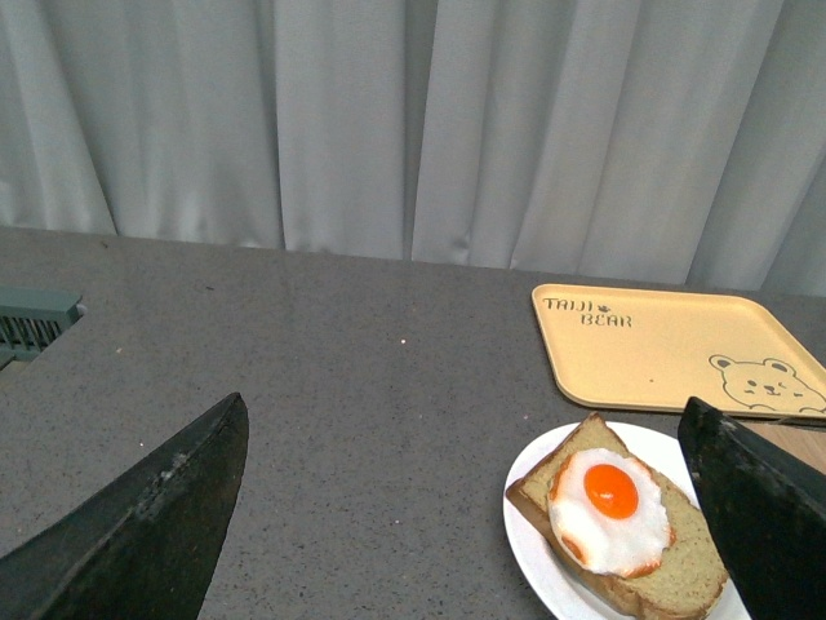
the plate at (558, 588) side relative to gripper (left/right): Right.
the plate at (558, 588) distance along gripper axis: 119 millimetres.
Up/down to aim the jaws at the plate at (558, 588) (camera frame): Down.
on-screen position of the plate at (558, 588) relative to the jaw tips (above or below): Below.
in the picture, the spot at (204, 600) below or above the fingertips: Below.
